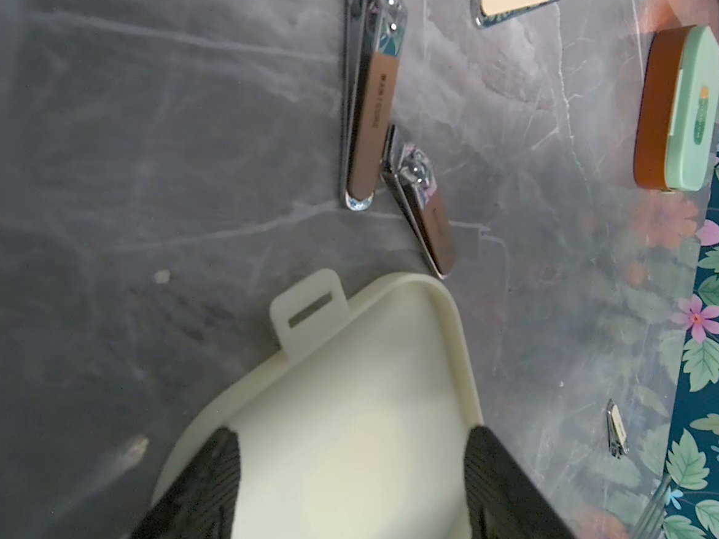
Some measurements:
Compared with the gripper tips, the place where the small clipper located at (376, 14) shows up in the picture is higher.
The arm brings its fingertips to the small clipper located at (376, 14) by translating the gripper 4 mm right, 84 mm up and 55 mm forward.
